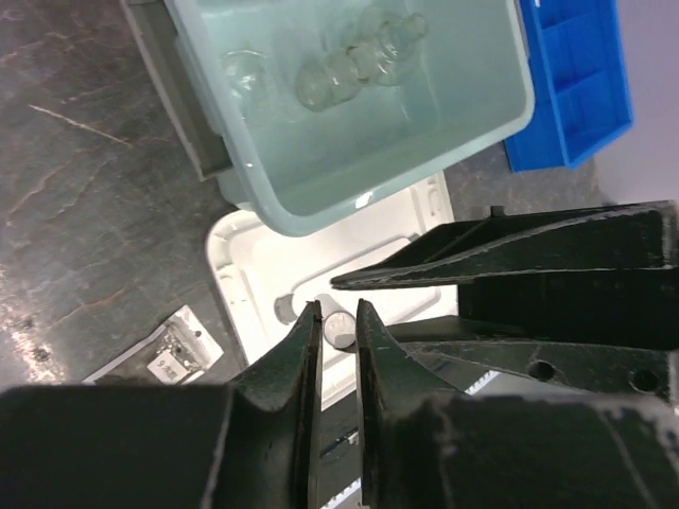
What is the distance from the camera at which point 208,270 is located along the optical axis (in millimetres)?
374

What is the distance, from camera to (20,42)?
29.4cm

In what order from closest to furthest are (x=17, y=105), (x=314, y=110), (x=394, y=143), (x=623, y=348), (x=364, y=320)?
(x=364, y=320) < (x=623, y=348) < (x=17, y=105) < (x=314, y=110) < (x=394, y=143)

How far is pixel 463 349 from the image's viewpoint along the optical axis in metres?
0.16

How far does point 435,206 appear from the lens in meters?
0.51

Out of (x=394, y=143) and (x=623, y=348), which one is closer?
(x=623, y=348)

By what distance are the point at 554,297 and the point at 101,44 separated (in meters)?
0.36

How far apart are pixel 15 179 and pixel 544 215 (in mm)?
348

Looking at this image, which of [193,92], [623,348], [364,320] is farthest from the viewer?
[193,92]

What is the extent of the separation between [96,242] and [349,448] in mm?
333

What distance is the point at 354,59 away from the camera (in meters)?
0.35

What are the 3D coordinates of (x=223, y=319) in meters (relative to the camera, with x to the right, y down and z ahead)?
(-0.113, 0.059, 0.384)

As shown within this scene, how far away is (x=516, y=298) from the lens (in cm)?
19.2

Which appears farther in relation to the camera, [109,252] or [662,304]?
[109,252]

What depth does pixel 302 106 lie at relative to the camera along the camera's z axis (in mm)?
413

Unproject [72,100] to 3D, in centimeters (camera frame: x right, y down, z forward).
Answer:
(-20.8, -11.8, 31.2)

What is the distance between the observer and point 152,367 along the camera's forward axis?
0.35 metres

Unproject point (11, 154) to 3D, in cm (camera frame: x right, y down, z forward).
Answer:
(-24.0, -7.3, 29.5)

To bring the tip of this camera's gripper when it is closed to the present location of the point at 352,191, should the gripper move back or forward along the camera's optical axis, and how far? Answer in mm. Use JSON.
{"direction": "forward", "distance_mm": 146}

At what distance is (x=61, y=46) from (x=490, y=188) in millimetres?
498

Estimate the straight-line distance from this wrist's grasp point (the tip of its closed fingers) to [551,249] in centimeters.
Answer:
8.2

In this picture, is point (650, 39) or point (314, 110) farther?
point (650, 39)

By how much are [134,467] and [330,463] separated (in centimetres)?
47.2

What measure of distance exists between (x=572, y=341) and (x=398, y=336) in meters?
0.07

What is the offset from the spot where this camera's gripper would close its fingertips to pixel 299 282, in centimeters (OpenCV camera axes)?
(-4.5, 0.7, 27.2)

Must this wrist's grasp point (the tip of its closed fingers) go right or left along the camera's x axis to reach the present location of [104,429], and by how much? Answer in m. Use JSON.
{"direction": "left", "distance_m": 0.017}

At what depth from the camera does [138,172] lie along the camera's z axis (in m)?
0.34
